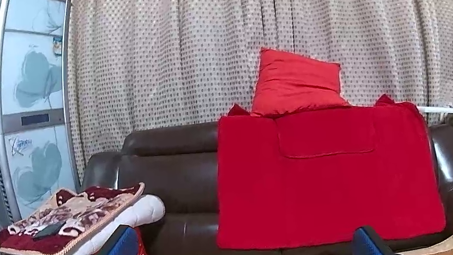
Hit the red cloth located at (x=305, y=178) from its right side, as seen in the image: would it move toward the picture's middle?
yes
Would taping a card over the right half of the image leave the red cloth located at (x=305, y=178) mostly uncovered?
no
